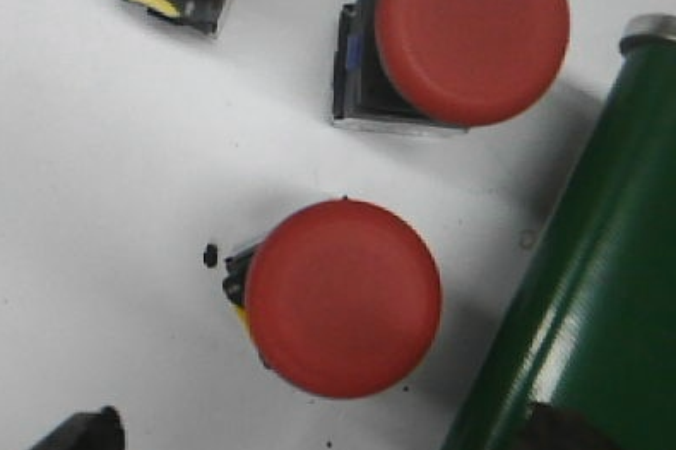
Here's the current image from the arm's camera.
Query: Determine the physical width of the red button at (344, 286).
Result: ~3.8 centimetres.
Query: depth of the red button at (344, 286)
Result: ~15.9 centimetres.
